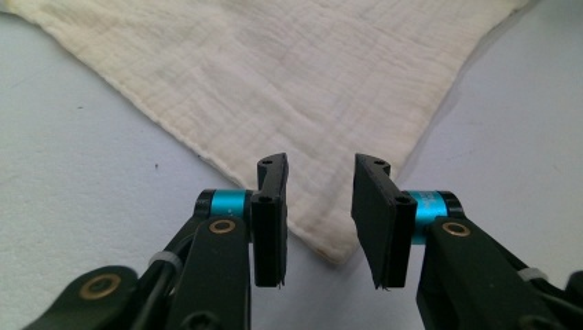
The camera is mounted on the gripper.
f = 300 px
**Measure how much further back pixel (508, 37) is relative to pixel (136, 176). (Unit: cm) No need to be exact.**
7

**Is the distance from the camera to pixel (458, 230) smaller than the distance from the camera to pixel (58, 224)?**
Yes.

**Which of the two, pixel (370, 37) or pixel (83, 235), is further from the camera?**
pixel (370, 37)

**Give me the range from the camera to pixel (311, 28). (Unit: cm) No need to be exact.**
20

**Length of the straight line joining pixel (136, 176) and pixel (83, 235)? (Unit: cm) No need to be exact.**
3

